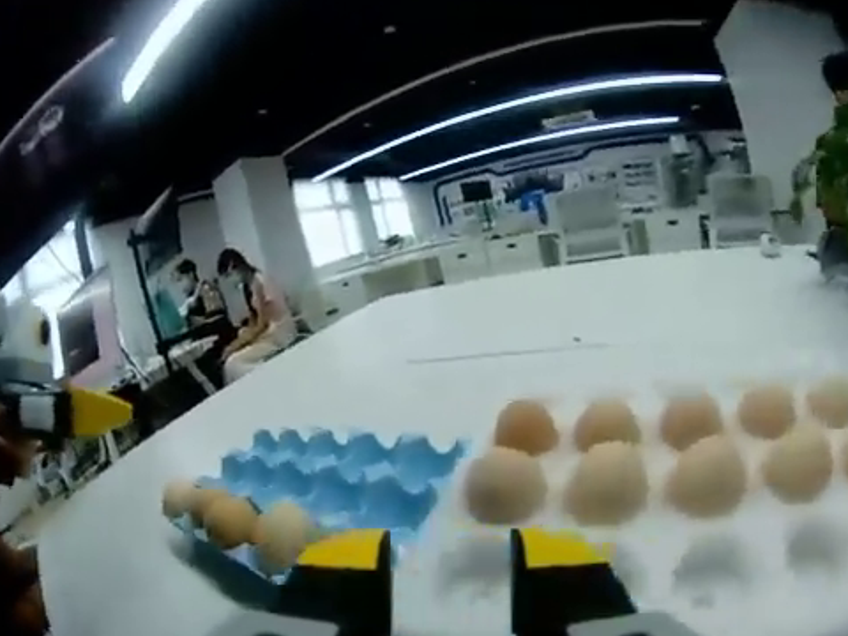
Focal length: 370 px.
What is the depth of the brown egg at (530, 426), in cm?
22.8
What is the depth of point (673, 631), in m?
0.044
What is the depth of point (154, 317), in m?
1.382
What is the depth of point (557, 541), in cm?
9.9
